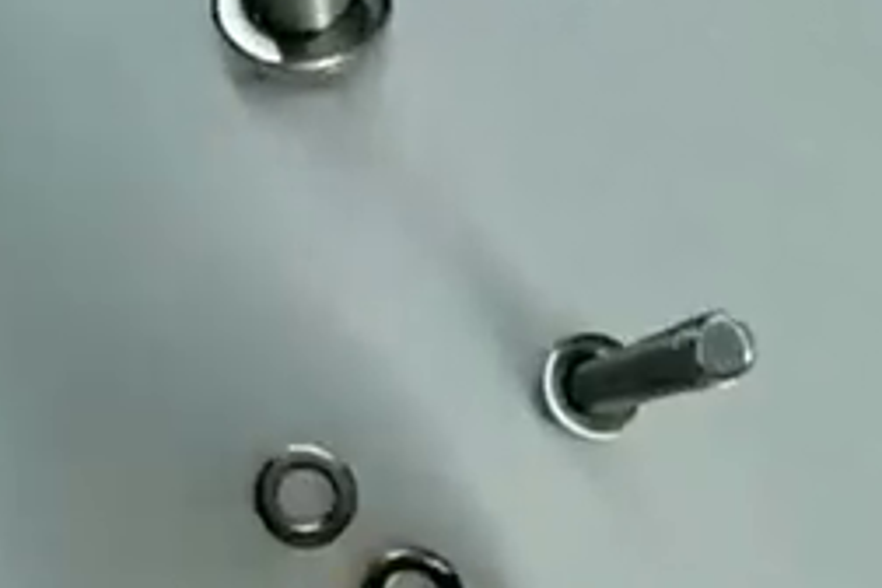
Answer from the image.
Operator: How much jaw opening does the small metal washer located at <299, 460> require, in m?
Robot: 0.02
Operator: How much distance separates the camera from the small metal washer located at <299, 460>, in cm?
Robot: 14
